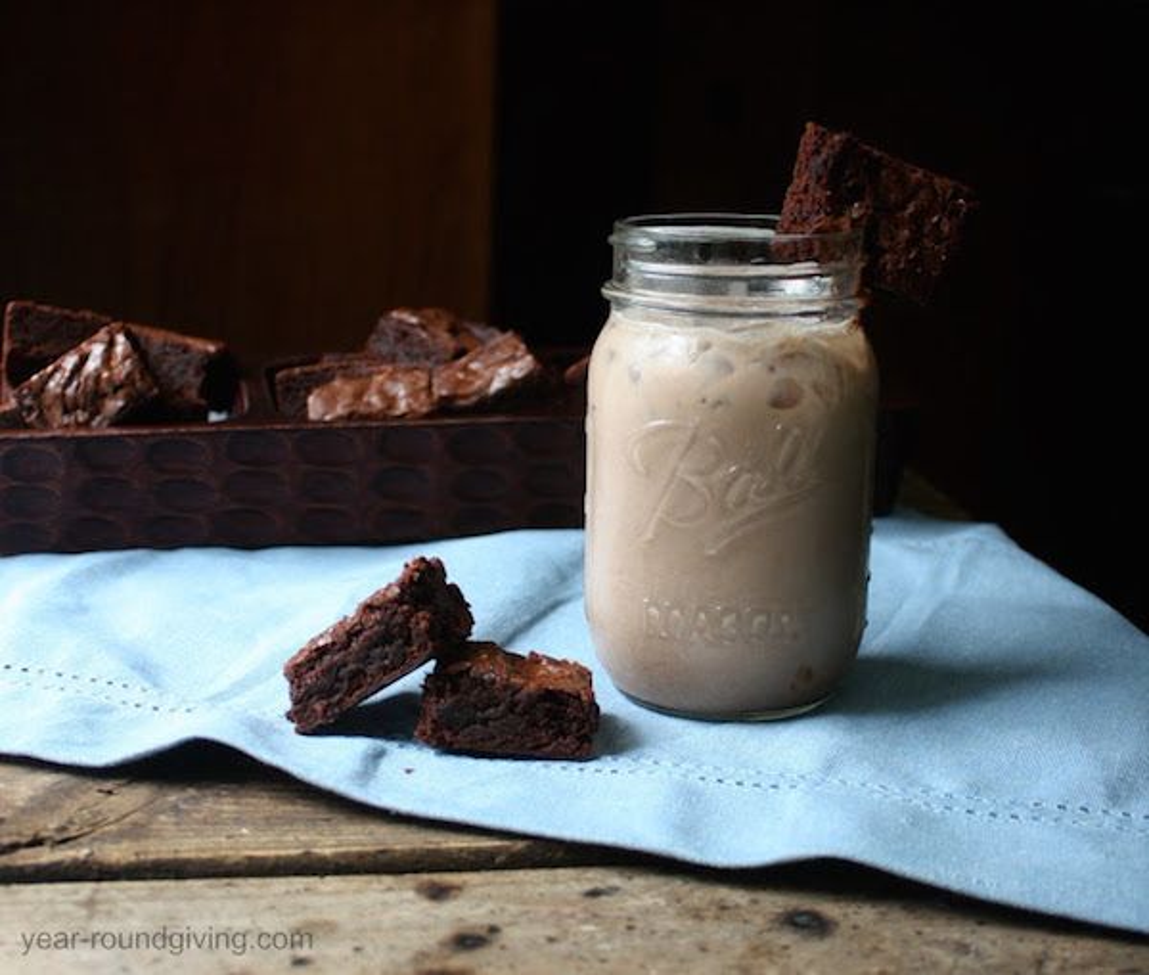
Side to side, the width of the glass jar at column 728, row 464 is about 7.4 centimeters.
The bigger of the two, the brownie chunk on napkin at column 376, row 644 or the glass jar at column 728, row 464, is the glass jar.
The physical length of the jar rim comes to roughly 6.7 centimeters.
